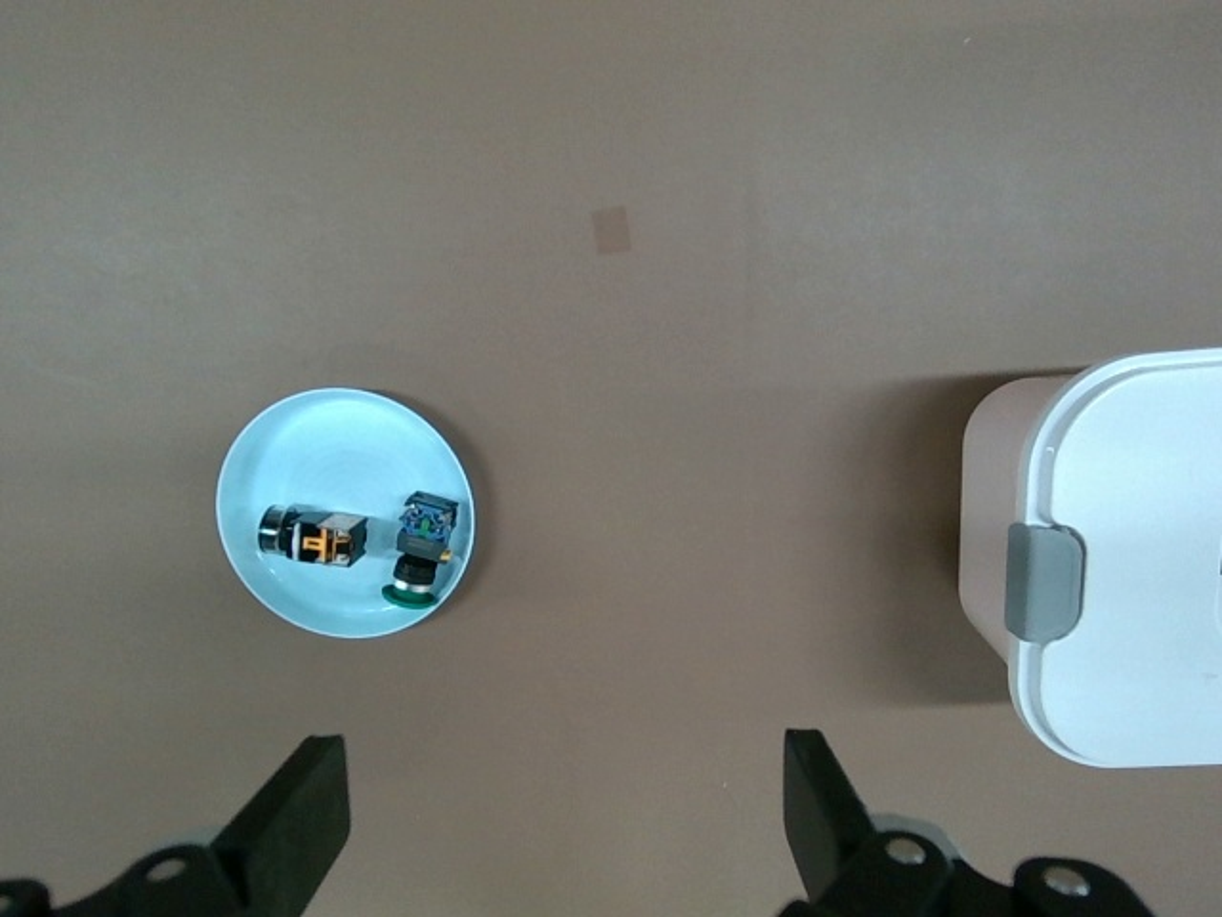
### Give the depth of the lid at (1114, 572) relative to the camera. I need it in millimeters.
393 mm

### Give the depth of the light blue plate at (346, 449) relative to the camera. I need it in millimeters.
535 mm

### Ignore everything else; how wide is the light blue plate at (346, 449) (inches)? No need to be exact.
7 in

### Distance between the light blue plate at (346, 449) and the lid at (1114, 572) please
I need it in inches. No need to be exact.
19 in

